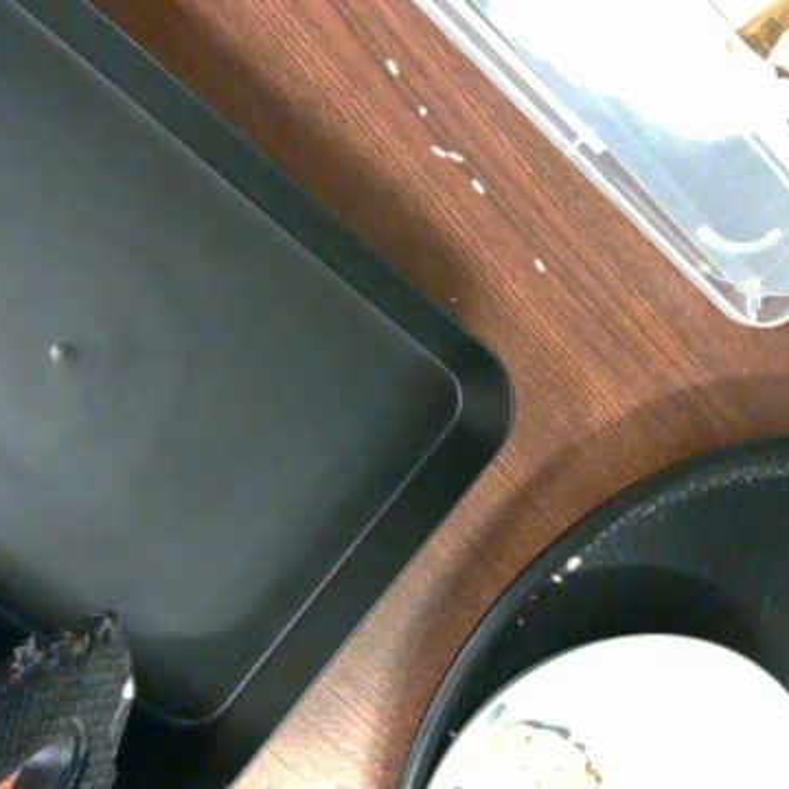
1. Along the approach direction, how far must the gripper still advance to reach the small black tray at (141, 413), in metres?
approximately 0.153 metres
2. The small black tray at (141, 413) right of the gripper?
no
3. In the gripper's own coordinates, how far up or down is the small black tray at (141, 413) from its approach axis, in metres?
0.045 metres down
